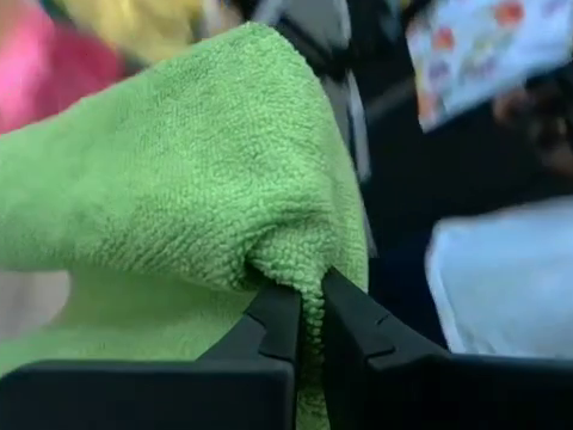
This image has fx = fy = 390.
(1) is the camera less than 2 in away from the green towel @ x=287, y=265
Yes or no?
Solution: No
(2) What's the spatial distance between pixel x=168, y=126 and pixel x=110, y=299? Use inches.
Solution: 2.6 in
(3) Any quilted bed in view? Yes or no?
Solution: No
(4) What is the distance between the camera and pixel x=351, y=61? Use inches.
Solution: 32.6 in
